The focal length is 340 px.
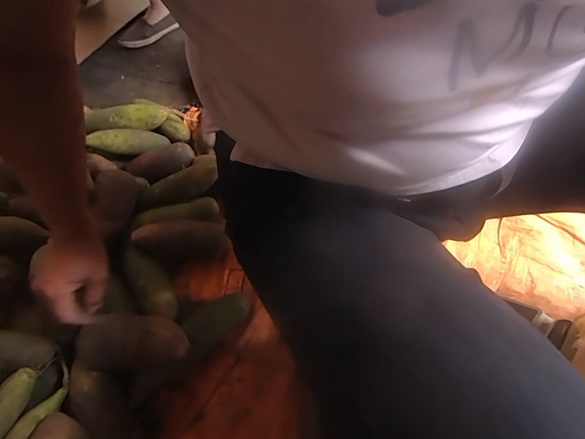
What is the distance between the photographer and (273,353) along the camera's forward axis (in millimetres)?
565

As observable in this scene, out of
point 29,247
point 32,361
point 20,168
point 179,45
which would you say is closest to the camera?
point 20,168

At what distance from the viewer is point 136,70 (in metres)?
1.004

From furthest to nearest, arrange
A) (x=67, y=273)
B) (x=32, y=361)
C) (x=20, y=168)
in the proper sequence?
(x=32, y=361), (x=67, y=273), (x=20, y=168)

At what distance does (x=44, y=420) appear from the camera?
0.438 meters

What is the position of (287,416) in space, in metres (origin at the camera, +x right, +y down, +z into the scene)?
(-0.008, 0.301, 0.521)

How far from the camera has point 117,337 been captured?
0.471m

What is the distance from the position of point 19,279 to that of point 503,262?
843mm

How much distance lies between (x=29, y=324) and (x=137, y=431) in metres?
0.259

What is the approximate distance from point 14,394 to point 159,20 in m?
1.040

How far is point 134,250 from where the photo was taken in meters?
0.612

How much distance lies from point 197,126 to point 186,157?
0.134 m

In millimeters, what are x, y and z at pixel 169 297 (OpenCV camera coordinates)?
(-208, 133, 580)

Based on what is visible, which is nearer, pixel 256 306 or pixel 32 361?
pixel 32 361

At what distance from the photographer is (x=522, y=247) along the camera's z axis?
0.660 m

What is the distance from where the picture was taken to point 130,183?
67.2cm

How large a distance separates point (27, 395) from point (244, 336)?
0.302 m

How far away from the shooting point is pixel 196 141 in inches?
31.78

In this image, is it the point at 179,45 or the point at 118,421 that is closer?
the point at 118,421

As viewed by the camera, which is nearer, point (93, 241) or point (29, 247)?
point (93, 241)

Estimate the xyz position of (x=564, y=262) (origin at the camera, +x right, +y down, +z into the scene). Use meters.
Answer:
(0.513, 0.082, 0.642)

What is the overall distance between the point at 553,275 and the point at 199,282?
2.147 ft

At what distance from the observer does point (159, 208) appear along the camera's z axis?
666 mm
